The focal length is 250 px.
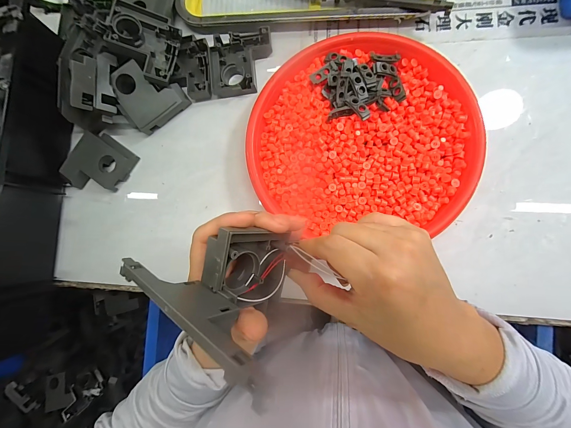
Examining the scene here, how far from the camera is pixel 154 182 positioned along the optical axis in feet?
1.140

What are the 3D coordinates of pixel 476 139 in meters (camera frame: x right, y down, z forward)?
(0.204, -0.080, 0.269)

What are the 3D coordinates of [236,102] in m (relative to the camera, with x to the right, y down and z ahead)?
(-0.066, -0.152, 0.342)

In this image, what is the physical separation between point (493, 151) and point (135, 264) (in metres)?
0.382

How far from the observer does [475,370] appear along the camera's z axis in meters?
0.160

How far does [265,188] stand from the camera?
295 mm

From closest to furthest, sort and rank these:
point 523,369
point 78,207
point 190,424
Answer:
point 523,369 → point 190,424 → point 78,207

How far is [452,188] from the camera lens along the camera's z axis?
270 millimetres

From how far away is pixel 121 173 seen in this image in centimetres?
33.7

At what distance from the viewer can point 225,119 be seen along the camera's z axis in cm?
33.9

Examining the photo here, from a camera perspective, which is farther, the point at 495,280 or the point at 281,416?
the point at 495,280

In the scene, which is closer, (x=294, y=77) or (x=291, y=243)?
(x=291, y=243)

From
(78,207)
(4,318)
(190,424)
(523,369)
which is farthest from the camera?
(78,207)

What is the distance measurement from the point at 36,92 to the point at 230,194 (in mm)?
269

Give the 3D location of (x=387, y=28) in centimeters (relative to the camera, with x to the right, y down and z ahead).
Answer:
(13.2, -24.1, 32.6)

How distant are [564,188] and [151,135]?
0.507 meters

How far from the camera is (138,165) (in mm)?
348

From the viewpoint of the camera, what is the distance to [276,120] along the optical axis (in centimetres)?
30.9

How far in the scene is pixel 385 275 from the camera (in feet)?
0.434

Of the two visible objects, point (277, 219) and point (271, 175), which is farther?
point (271, 175)

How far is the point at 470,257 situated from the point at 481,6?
1.016ft

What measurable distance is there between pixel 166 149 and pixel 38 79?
16.7 cm

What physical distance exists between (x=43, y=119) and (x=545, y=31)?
633mm
